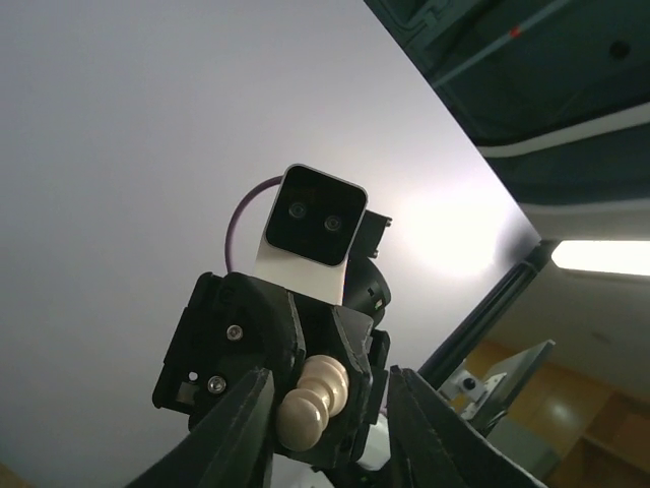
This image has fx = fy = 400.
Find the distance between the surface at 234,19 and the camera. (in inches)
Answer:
27.0
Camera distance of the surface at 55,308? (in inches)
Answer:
24.4
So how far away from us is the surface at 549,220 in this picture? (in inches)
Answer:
37.0
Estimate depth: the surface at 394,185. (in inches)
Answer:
31.0
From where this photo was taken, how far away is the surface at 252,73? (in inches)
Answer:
27.5
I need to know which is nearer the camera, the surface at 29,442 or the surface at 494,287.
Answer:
surface at 29,442
